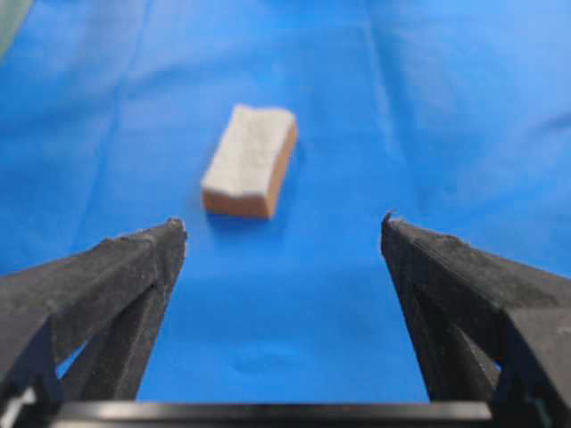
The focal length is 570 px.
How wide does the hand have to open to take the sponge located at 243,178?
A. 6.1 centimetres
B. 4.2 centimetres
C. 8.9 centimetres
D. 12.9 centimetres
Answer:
A
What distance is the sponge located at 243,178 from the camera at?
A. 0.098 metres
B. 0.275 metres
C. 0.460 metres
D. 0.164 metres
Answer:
C
